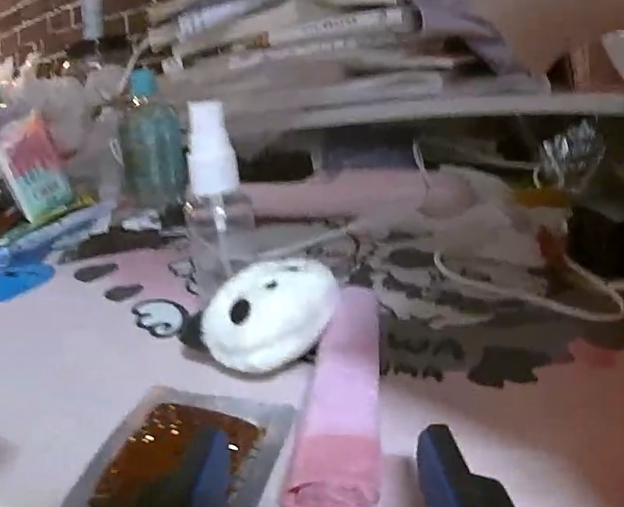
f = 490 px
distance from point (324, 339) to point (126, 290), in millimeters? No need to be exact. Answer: 133 millimeters.
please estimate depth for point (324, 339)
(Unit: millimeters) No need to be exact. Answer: 181 millimeters.
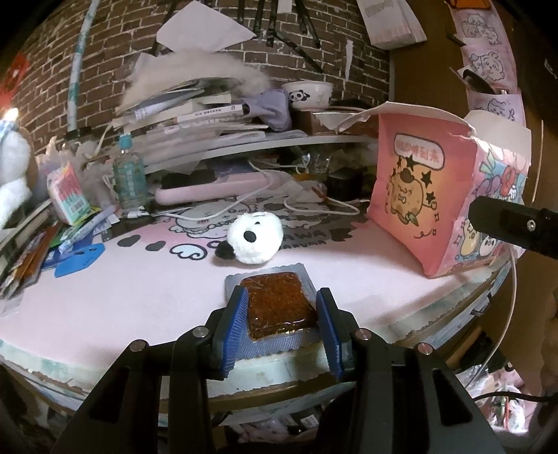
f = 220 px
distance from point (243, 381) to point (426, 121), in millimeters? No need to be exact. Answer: 237 millimeters.
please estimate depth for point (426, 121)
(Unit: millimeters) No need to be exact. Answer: 137 millimeters.
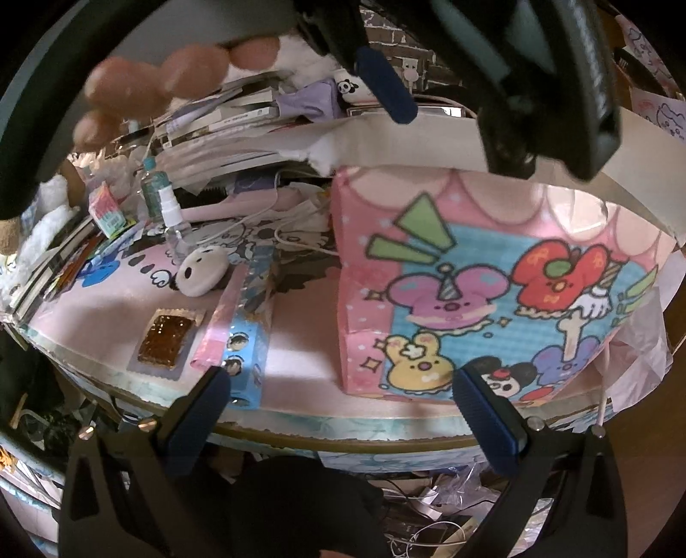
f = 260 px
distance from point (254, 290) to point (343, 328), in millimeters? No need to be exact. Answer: 104 millimeters.
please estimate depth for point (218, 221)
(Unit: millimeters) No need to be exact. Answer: 341 millimeters.
